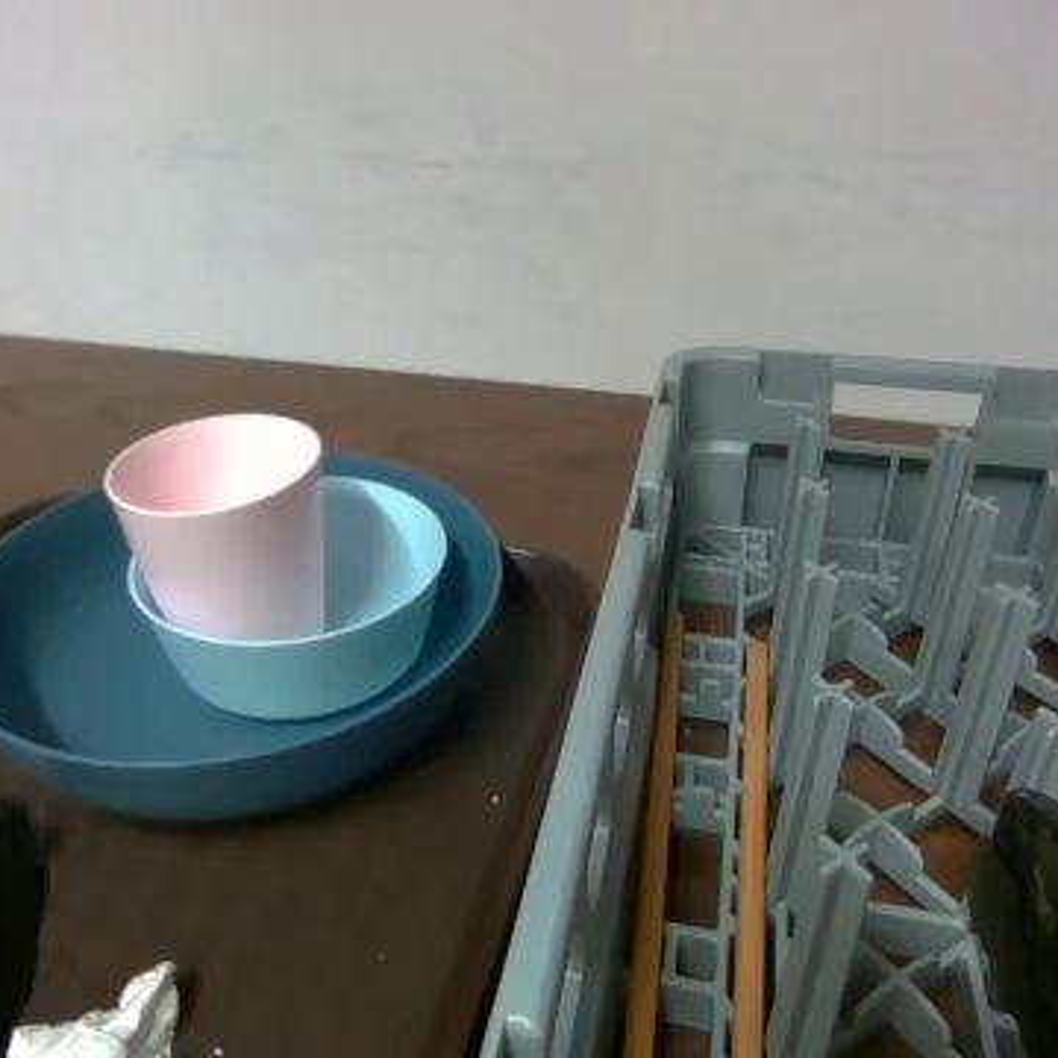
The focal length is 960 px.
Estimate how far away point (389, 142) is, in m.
0.589
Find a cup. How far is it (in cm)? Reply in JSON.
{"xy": [216, 483], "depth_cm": 35.7}
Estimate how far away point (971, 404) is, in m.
0.567
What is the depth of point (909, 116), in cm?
50.8
